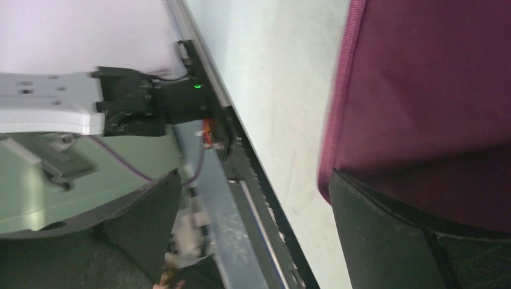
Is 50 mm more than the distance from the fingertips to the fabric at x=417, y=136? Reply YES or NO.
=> NO
